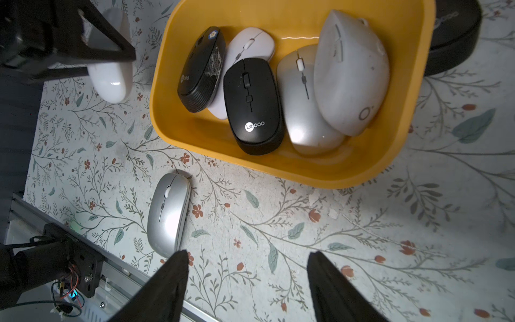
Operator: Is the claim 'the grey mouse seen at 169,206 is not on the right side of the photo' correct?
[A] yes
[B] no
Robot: A
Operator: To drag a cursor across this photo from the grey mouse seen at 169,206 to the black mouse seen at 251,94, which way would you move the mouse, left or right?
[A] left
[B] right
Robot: B
